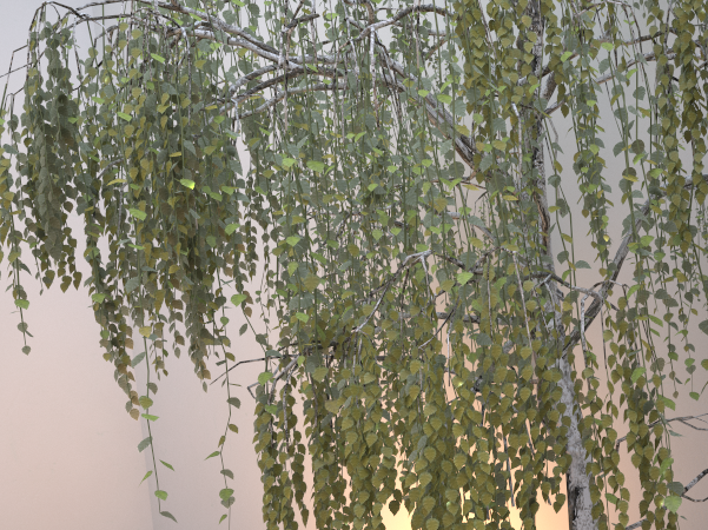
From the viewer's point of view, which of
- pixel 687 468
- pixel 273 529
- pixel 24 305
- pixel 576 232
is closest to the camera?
pixel 273 529

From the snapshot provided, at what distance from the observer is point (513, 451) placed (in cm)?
149

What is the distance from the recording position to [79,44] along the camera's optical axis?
4.70 m

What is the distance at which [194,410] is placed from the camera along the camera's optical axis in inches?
170

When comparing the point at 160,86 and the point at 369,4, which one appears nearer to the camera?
the point at 160,86

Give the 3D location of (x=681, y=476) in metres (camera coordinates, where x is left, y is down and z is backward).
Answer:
(-0.97, 0.64, -2.89)

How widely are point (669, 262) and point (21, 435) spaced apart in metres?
2.53

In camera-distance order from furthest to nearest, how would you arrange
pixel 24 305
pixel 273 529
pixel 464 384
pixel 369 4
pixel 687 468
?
pixel 687 468
pixel 369 4
pixel 24 305
pixel 273 529
pixel 464 384

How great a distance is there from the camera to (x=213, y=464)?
4.25m

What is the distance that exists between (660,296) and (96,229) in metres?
1.13

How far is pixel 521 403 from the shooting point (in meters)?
1.49

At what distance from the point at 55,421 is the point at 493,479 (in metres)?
3.09

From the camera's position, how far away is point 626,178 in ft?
5.15

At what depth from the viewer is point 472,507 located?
1416 mm

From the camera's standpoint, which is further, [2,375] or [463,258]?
[2,375]

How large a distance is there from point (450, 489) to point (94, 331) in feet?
10.6

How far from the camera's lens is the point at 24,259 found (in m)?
4.33

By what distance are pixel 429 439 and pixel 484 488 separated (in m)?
0.12

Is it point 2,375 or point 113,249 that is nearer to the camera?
point 113,249

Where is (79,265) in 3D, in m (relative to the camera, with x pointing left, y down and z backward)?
(1.04, 0.02, -4.49)

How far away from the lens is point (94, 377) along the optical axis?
4.43m

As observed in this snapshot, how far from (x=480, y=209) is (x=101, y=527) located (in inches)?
80.3

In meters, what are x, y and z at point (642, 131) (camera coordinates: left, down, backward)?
(-0.86, -0.43, -3.04)
